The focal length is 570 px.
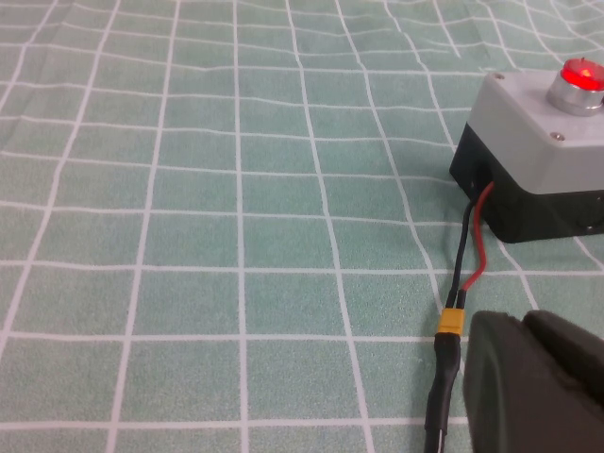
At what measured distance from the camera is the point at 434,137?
381mm

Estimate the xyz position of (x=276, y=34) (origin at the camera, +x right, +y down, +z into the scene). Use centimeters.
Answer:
(-1.6, -16.3, 46.8)

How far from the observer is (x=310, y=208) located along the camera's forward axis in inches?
12.42

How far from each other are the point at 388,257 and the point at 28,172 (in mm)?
198

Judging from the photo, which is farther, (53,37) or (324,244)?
(53,37)

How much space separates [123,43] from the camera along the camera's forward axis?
42.8 cm

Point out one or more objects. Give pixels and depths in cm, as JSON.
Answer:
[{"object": "yellow connector", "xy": [452, 324], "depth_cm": 25.8}, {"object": "button switch", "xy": [581, 74], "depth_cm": 28.8}]

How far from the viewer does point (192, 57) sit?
0.424 meters

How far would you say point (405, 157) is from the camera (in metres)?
0.361

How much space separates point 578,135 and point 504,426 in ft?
0.791

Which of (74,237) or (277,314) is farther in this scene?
(74,237)

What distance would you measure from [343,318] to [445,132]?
18.2 centimetres

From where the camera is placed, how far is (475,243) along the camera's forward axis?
0.310 metres

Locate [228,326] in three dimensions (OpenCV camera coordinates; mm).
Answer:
(-29, 41, 253)

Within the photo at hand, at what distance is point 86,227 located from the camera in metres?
0.286

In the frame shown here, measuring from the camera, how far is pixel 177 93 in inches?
15.18

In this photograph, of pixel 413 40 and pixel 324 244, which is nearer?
pixel 324 244

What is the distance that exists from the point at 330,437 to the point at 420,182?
0.176 meters
